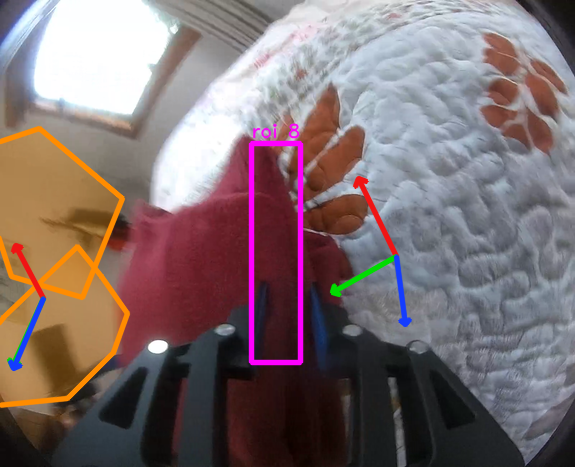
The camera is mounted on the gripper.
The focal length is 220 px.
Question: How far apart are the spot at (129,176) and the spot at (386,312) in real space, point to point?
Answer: approx. 2.93 metres

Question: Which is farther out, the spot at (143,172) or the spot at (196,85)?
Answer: the spot at (143,172)

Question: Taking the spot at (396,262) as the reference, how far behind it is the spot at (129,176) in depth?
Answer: approx. 2.00 metres

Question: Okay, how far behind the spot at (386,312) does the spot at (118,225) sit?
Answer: approx. 1.78 metres

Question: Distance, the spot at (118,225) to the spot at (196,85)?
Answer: approx. 1.67 metres

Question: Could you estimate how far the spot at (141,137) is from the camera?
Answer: approx. 1.68 metres

